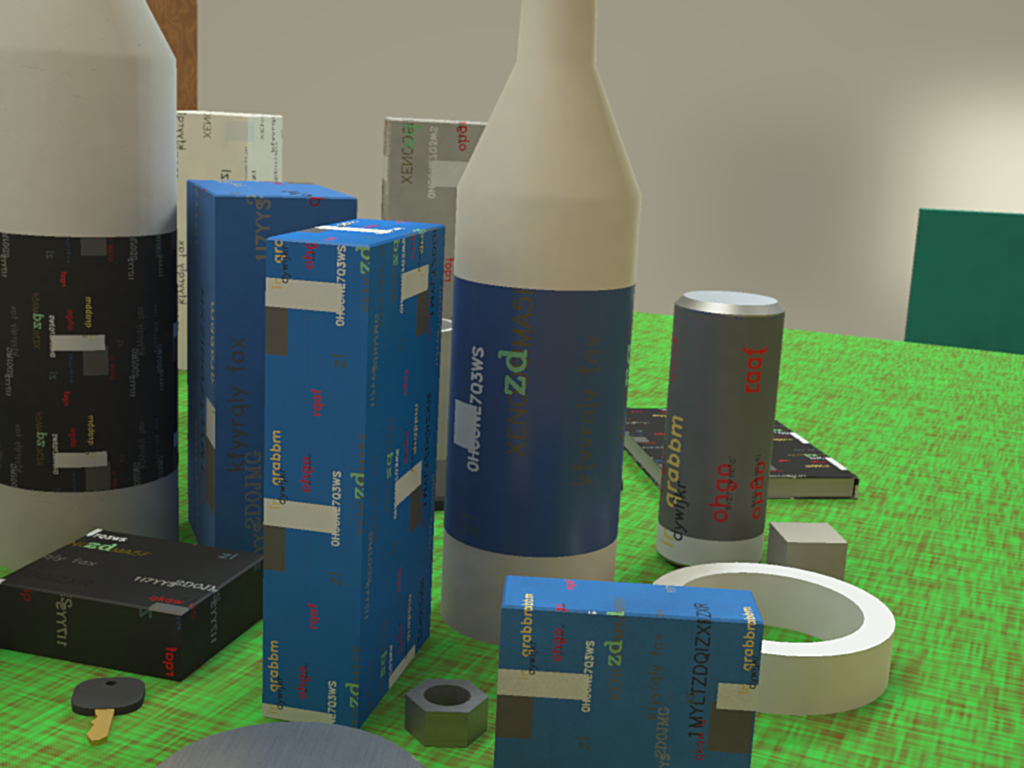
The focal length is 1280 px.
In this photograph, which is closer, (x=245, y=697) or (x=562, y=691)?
(x=562, y=691)

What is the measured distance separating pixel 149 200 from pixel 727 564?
30.5 centimetres

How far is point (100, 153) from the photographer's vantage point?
0.549 metres

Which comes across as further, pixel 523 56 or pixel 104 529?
pixel 104 529

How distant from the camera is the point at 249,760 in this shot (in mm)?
362

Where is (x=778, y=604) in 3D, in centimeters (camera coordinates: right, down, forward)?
(11.8, 9.7, 56.5)

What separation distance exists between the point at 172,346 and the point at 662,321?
85.2cm

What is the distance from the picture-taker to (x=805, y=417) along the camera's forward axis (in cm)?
97.2

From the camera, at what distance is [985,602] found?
60.9 centimetres

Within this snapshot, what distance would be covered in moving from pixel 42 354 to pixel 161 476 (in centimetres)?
8.1

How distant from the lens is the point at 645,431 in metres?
0.846

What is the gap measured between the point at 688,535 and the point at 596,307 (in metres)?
0.164

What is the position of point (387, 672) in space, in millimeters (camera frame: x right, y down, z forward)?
(-47, 109, 482)

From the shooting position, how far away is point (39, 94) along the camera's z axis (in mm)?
538

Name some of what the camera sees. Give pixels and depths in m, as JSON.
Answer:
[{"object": "box", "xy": [132, 603], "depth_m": 0.485}, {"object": "key", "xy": [106, 703], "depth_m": 0.459}]

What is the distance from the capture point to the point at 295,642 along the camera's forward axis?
451 millimetres

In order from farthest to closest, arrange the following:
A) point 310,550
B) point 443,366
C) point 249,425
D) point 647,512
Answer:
point 443,366, point 647,512, point 249,425, point 310,550

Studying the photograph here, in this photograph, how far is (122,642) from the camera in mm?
488
